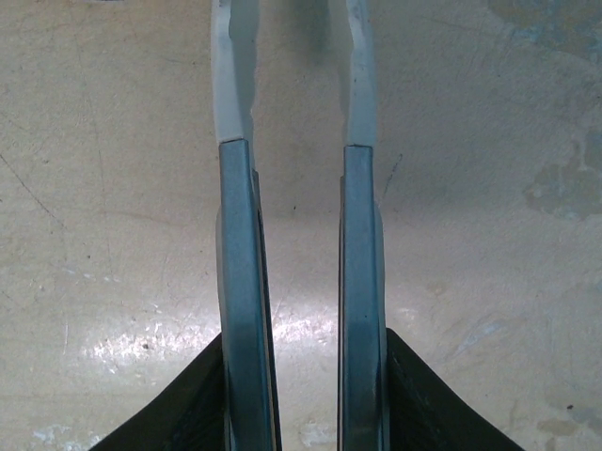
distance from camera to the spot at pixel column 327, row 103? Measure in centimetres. 16 centimetres.
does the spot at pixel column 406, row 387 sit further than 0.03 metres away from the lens Yes.
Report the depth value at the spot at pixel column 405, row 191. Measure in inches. 6 inches.
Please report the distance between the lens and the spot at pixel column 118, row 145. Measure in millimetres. 161 millimetres.
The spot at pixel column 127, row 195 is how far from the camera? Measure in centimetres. 16 centimetres.
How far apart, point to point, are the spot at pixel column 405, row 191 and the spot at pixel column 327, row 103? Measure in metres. 0.05 metres.
